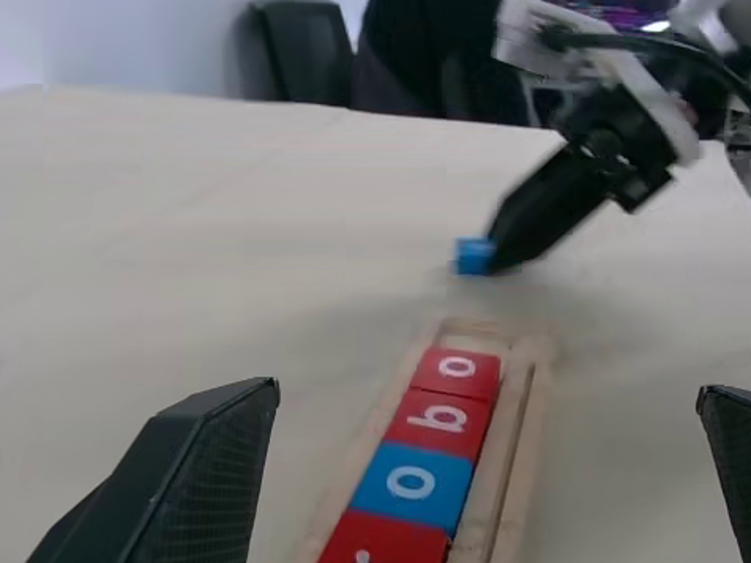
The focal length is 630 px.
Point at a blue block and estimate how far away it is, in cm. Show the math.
Location: (417, 486)
Edges: (368, 471), (465, 500)
Size in pixels = √((465 − 368)² + (500 − 471)²) = 101 px
True size ≈ 3.2 cm
Distance = focal length × true size / size in pixels = 630 × 3.2 / 101 = 20.0 cm
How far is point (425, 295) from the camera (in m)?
0.33
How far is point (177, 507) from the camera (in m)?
0.07
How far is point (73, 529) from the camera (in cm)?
6.1
